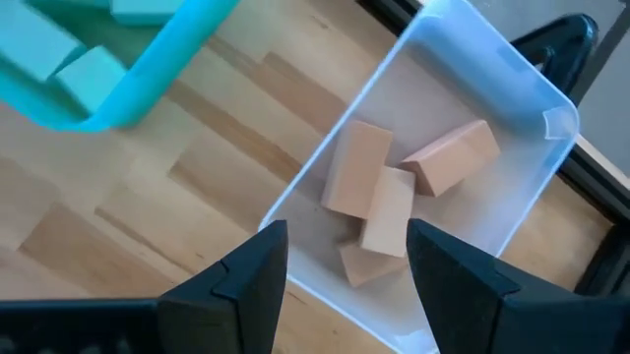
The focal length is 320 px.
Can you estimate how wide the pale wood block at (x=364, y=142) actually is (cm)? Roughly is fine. 3
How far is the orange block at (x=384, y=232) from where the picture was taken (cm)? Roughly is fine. 21
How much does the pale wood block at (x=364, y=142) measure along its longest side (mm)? 59
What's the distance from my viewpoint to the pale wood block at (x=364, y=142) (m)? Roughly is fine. 0.21
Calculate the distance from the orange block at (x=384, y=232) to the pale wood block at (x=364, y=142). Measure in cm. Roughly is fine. 6
